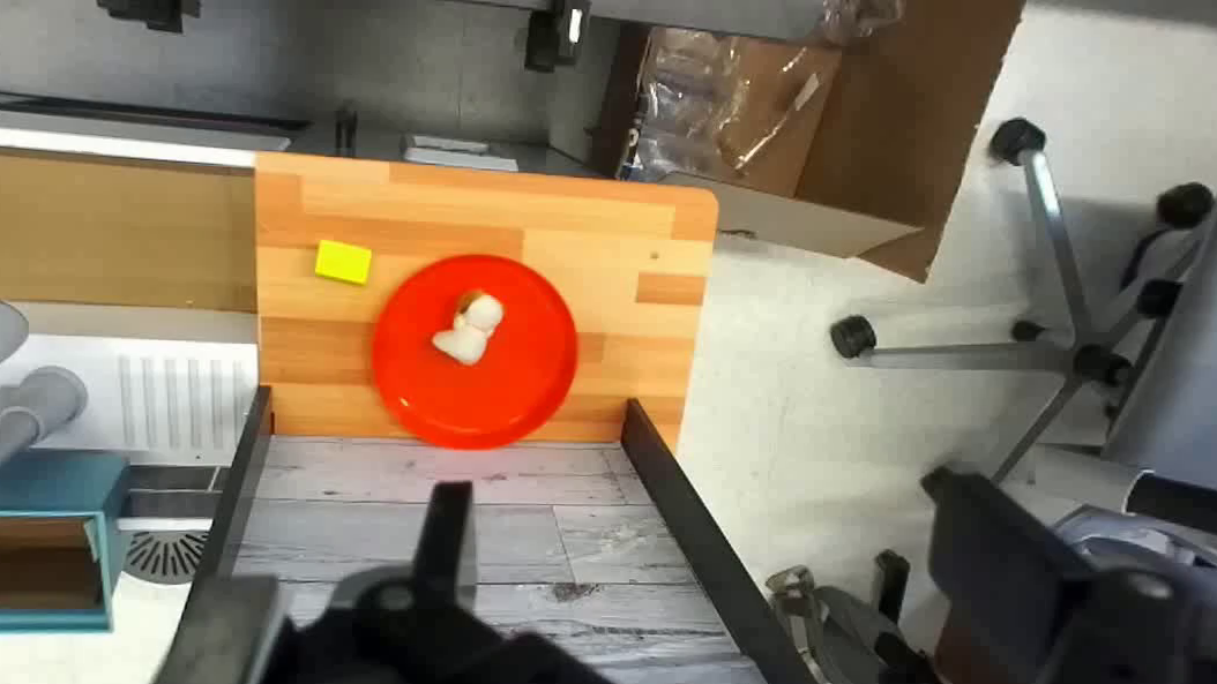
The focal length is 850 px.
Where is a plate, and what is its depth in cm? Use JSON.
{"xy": [525, 388], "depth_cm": 78.2}
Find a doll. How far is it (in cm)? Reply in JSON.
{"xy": [471, 328], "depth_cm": 72.4}
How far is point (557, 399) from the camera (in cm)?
77.4
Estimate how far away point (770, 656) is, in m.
0.54
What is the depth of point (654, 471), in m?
0.75
